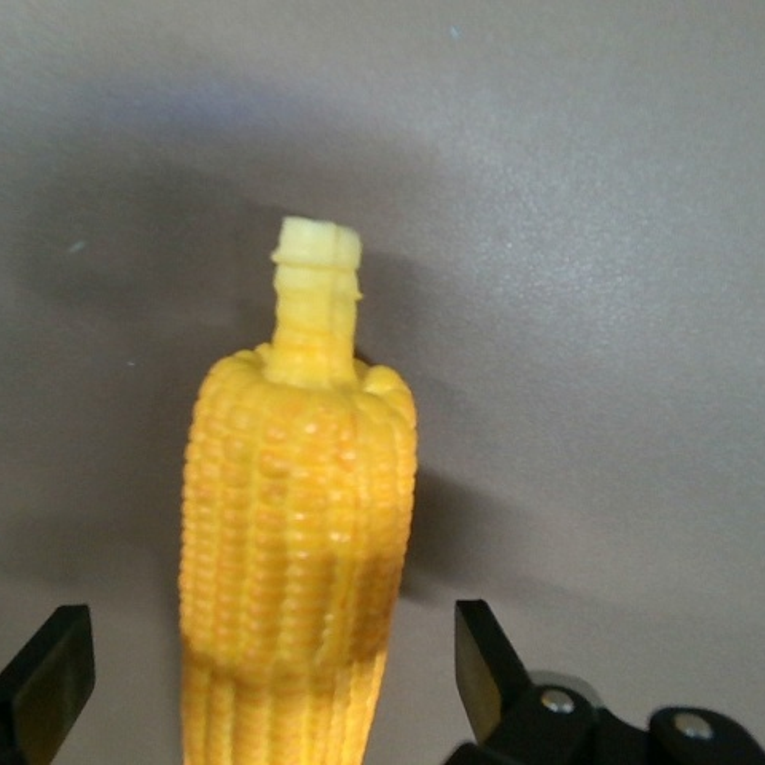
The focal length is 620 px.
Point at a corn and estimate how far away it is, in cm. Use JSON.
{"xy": [297, 509], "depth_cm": 12.0}
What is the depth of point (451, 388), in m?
0.154
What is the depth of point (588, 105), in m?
0.134
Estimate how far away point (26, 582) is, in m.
0.178
